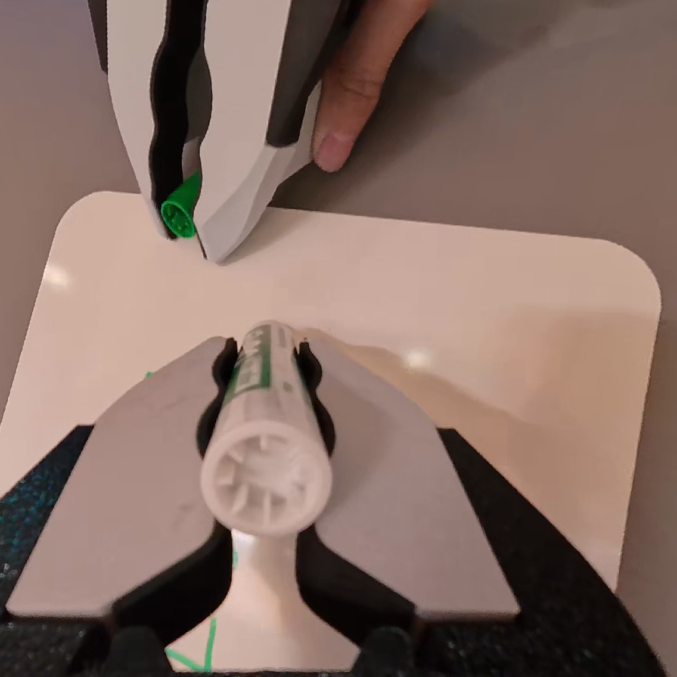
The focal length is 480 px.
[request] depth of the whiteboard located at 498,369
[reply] 17.1 centimetres
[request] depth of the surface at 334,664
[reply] 15.1 centimetres
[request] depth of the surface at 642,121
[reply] 18.9 centimetres
